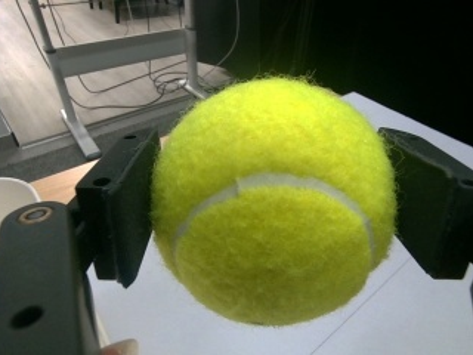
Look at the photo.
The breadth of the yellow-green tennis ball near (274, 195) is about 6.8 cm.
